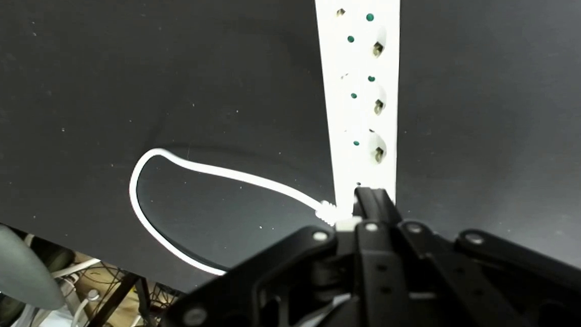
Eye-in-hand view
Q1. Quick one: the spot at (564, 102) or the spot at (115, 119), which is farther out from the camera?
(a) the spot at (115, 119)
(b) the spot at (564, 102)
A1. a

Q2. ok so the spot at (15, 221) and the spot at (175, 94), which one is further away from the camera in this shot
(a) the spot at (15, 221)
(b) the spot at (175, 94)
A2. a

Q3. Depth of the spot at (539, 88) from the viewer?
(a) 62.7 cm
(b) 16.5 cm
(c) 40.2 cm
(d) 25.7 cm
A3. d

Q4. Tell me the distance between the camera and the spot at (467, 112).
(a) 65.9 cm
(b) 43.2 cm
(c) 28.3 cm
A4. c

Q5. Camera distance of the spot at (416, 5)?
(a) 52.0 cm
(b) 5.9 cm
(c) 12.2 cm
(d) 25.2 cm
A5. d

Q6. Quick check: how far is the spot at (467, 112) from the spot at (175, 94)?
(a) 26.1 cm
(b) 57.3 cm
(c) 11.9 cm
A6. a

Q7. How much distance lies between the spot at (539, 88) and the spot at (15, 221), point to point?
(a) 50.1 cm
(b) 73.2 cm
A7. b

